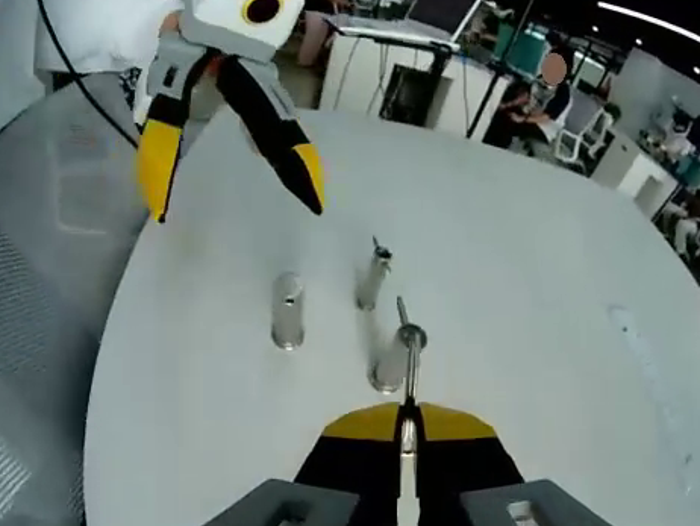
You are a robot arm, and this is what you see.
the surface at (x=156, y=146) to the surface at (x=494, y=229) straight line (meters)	0.399
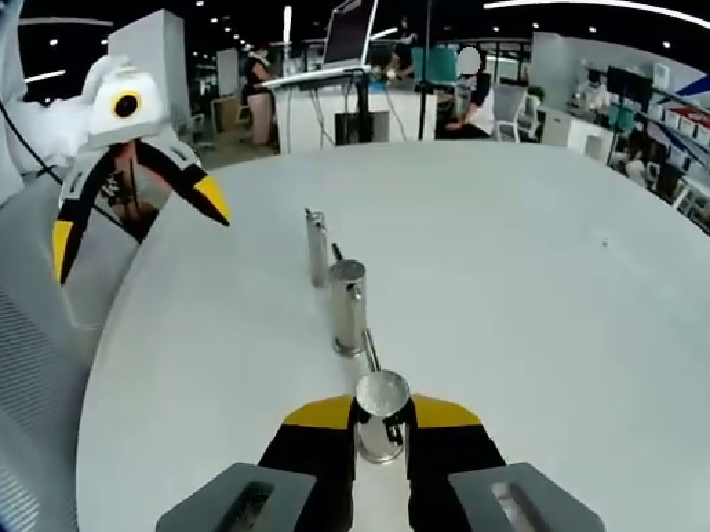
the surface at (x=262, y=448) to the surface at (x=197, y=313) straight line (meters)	0.132
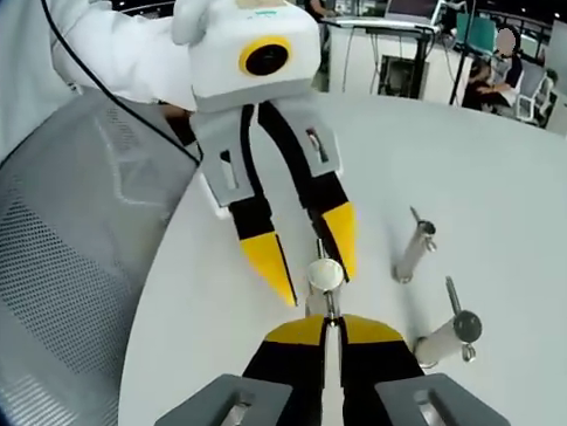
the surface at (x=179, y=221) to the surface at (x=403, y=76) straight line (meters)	2.443
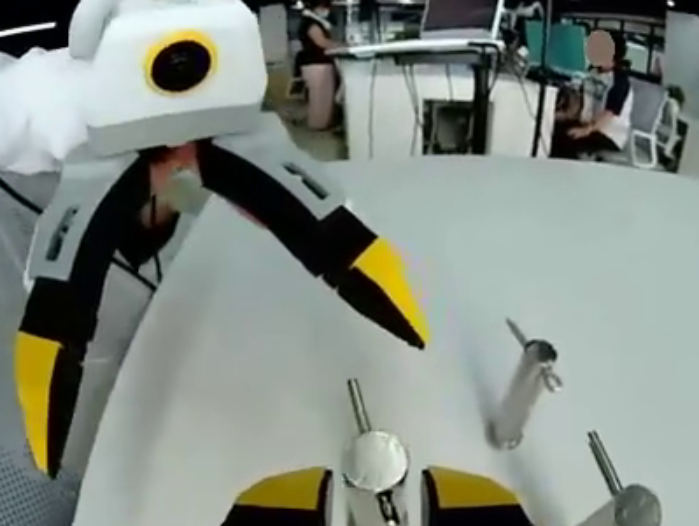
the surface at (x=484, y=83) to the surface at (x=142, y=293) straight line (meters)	0.770
